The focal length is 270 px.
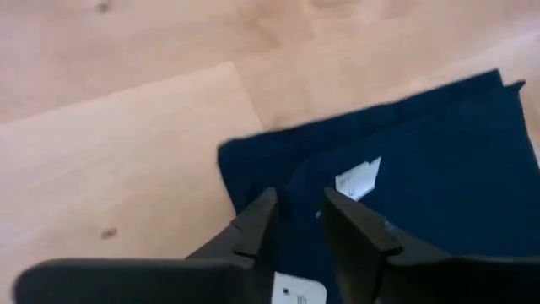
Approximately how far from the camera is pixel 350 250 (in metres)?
0.074

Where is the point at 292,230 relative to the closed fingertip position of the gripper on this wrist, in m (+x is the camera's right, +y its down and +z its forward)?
(0.000, 0.020, 0.033)

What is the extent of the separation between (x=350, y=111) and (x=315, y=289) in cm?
10.4

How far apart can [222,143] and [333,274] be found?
91mm

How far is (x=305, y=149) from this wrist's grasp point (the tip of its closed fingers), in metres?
0.049

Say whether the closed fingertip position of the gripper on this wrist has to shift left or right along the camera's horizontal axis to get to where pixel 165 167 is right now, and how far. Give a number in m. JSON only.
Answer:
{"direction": "left", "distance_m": 0.059}

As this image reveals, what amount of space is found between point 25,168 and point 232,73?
0.098 meters

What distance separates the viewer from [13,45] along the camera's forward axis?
0.111 meters

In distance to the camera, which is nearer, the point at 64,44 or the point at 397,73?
the point at 64,44

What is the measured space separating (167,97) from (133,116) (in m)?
0.018

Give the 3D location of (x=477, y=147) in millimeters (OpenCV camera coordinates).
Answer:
(157, -6, 207)

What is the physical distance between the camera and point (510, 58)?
0.247 meters

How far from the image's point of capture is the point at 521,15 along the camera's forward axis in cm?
26.5

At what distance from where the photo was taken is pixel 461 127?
203 mm

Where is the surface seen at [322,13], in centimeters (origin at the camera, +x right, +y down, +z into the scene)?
(3.2, -9.1, 17.4)

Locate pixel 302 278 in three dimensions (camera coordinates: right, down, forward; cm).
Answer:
(1.5, 6.3, 14.0)

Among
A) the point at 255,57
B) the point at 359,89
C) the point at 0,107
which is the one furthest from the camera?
the point at 359,89

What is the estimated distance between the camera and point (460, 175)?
197mm

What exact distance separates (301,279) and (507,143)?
0.210 m

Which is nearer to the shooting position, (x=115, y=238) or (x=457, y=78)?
(x=115, y=238)

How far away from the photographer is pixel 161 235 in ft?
0.398

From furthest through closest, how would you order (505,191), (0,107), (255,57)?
(505,191), (255,57), (0,107)

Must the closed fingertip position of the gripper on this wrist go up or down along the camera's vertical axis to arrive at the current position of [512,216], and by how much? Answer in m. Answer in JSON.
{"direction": "down", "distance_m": 0.029}

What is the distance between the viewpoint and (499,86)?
0.230m

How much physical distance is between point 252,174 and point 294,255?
0.047 m

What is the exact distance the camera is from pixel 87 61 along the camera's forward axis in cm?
12.0

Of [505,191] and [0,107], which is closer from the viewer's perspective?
[0,107]
